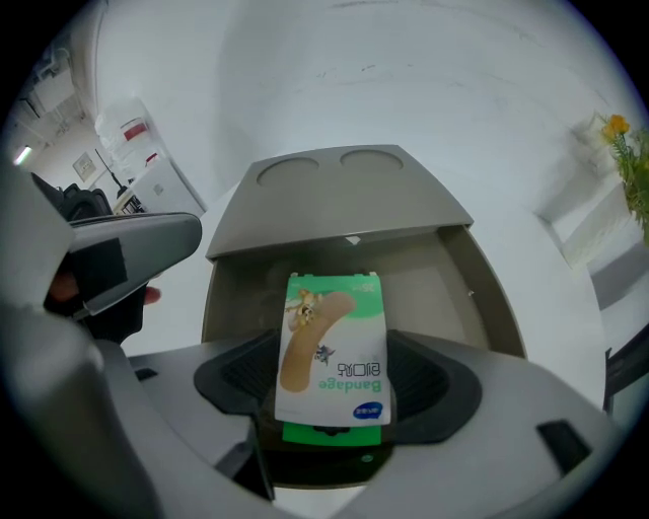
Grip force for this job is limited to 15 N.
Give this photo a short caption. Gripper holding bandage packet over open box
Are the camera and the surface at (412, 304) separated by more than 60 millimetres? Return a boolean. true
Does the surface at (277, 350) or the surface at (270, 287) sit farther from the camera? the surface at (270, 287)
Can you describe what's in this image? A gripper with black fingers holds a green and white bandage packet near an open grey box on a white surface, with another gripper at the left and yellow-orange flowers at the right.
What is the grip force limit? 15 N
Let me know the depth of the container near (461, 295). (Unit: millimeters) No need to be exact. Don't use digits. one hundred five millimetres
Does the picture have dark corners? Yes, the corners are black
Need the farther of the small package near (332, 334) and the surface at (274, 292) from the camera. the surface at (274, 292)
